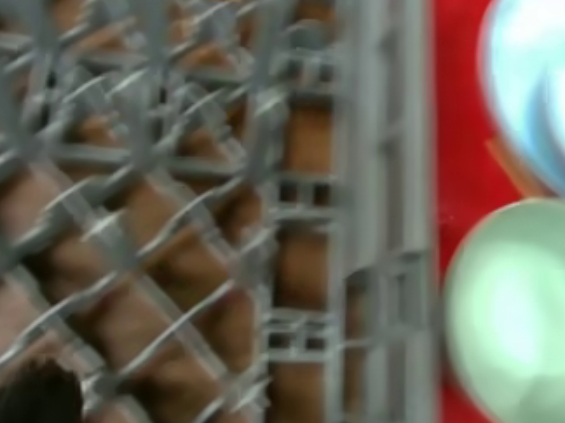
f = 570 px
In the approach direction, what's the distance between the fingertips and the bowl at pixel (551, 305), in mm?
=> about 190 mm
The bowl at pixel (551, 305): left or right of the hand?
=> right
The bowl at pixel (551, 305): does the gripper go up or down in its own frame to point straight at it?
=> down
